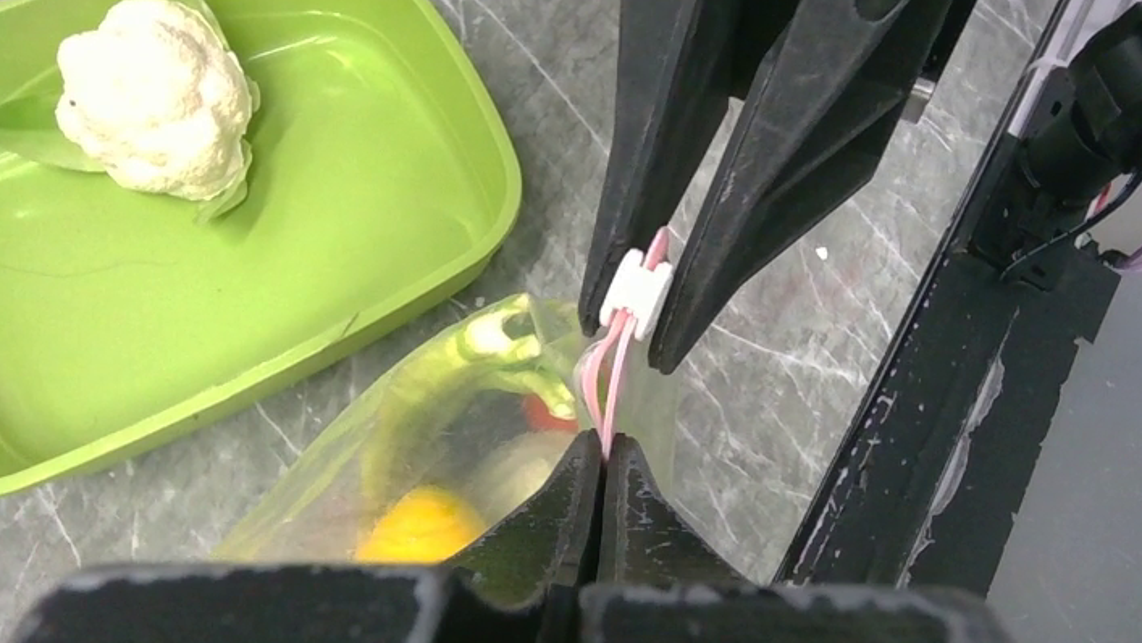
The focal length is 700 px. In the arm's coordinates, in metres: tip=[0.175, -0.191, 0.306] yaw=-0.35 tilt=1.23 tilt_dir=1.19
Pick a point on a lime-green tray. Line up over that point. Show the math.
Lime-green tray: at (141, 315)
Where the gripper would land: (582, 555)
Error right in the picture ≈ -0.284 m
Error up in the picture ≈ 0.139 m
Picture right, in the arm's axes = (cos(yaw), sin(yaw)) = (cos(-0.35), sin(-0.35)) = (0.939, -0.343)
Picture up, in the arm's axes = (-sin(yaw), cos(yaw)) = (0.343, 0.939)
Move = error right × picture right + error up × picture up = -0.284 × (0.939, -0.343) + 0.139 × (0.343, 0.939) = (-0.219, 0.228) m
Target = tip + move = (0.175, -0.191) + (-0.219, 0.228) = (-0.044, 0.037) m
Distance to move = √((-0.219)² + 0.228²) = 0.316 m
Lined up to begin with (within 0.02 m)? 0.316 ≥ 0.02, so no
